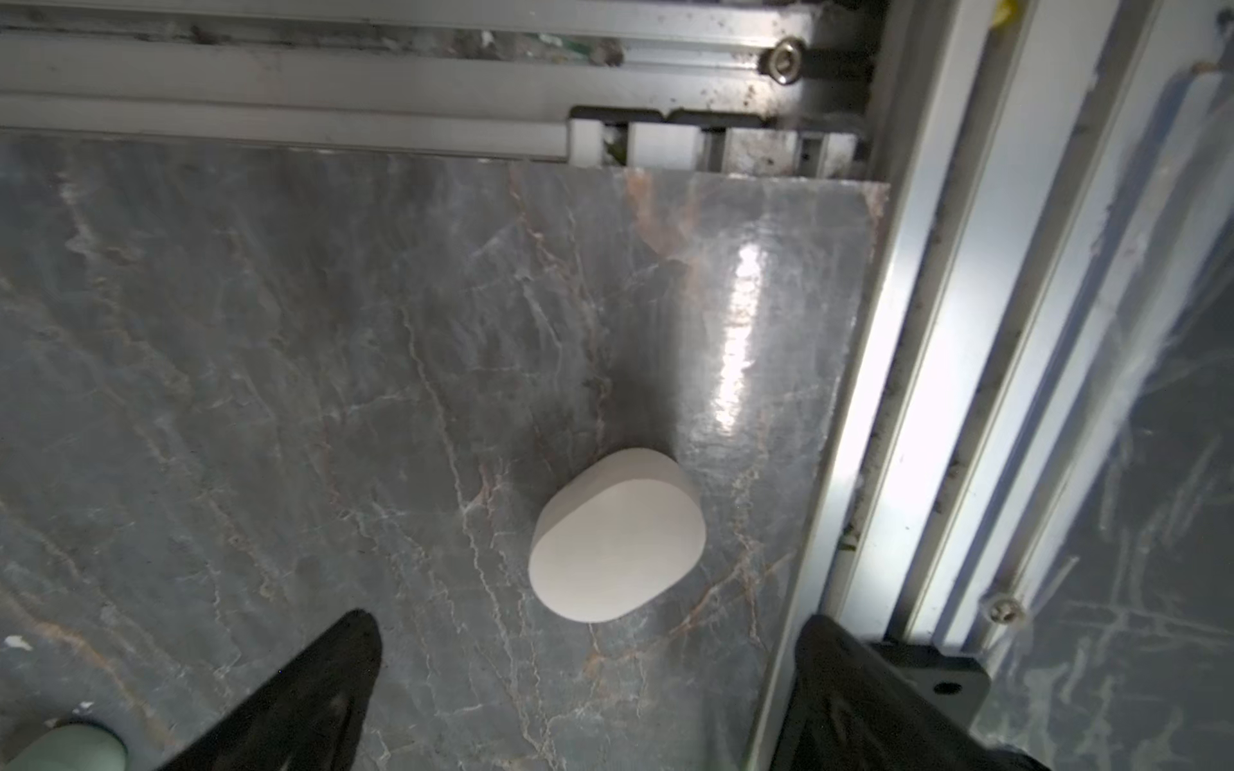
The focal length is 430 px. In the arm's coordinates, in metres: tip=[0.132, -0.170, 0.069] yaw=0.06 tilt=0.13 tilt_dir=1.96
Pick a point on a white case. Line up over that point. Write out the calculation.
White case: pixel (617, 534)
Spot straight below the gripper: (592, 518)
Error right in the picture: about 0.008 m
Error up in the picture: about -0.005 m
Picture right, in the arm's axes = (cos(yaw), sin(yaw)) = (cos(0.06), sin(0.06)) = (0.998, 0.060)
Picture up, in the arm's axes = (-sin(yaw), cos(yaw)) = (-0.060, 0.998)
Move = error right * picture right + error up * picture up = 0.008 * (0.998, 0.060) + (-0.005) * (-0.060, 0.998) = (0.008, -0.005) m
Target = tip + move = (0.132, -0.170) + (0.008, -0.005) = (0.140, -0.175) m
Length of the move = sqrt(0.008^2 + (-0.005)^2) = 0.009 m
Lined up already (within 0.02 m)? 0.009 < 0.02, so yes
